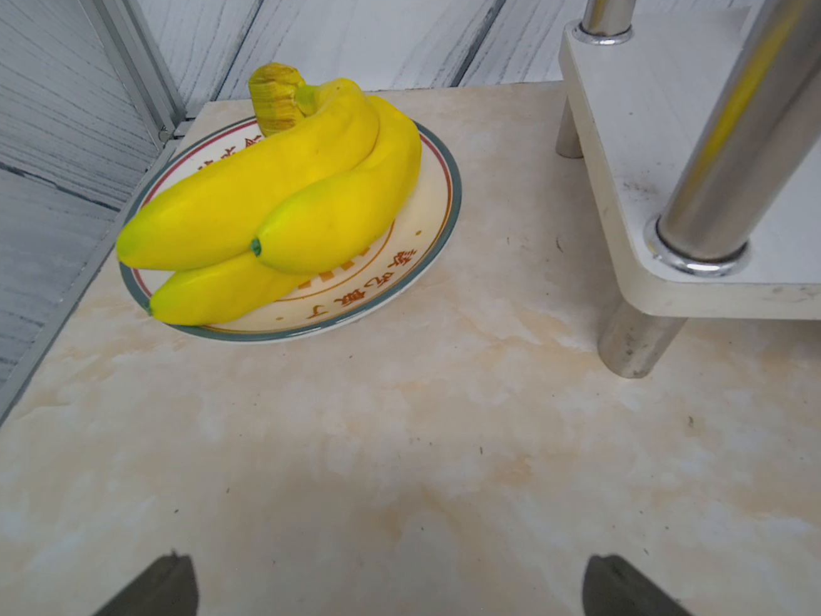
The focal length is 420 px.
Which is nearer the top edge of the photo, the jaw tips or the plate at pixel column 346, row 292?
the plate at pixel column 346, row 292
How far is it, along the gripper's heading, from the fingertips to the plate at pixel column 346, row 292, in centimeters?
14.0
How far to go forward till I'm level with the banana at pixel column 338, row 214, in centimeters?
12.2
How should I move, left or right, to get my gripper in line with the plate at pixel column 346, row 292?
left
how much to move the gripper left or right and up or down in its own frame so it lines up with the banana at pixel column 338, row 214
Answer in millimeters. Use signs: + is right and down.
-16, -47
